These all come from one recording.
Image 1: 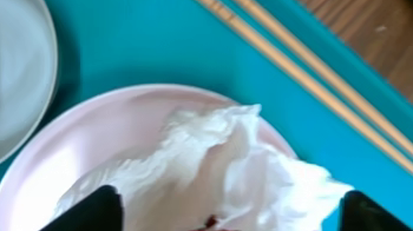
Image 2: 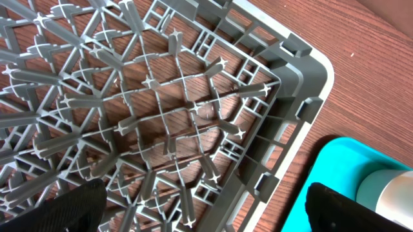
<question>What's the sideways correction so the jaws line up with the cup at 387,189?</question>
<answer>26.1 centimetres to the right</answer>
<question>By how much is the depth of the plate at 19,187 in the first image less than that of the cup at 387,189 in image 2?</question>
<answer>8.3 centimetres</answer>
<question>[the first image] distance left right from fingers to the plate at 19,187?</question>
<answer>12.0 centimetres to the left</answer>
